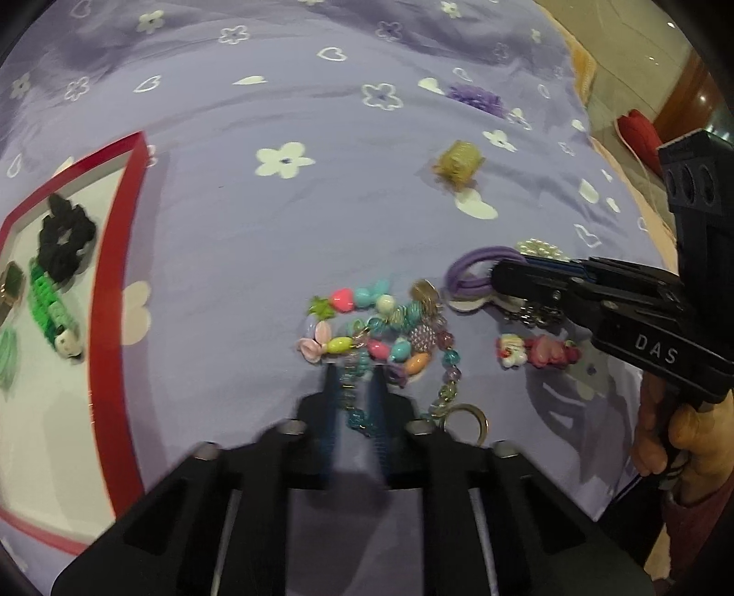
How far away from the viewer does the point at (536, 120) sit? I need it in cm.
41.3 cm
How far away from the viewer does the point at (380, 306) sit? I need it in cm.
14.0 cm
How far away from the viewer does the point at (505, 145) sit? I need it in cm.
25.8 cm
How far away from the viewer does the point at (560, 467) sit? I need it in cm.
10.6 cm
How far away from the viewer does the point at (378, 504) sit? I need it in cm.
9.7 cm
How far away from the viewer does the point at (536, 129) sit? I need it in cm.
41.5 cm
